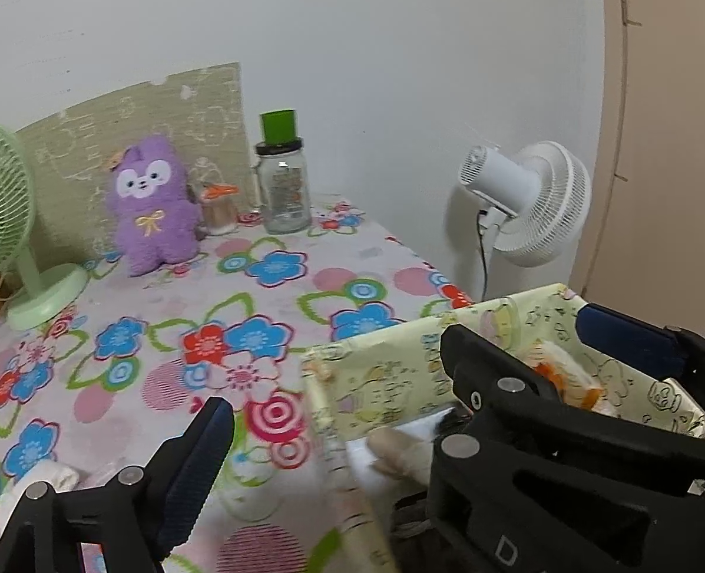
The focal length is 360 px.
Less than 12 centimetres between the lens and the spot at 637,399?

No

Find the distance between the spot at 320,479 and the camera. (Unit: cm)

22.2 centimetres

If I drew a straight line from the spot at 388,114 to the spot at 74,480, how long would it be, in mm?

741 millimetres

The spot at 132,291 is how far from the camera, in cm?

44.0 centimetres

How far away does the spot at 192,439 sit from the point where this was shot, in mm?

86 millimetres

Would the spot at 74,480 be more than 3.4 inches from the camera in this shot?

Yes

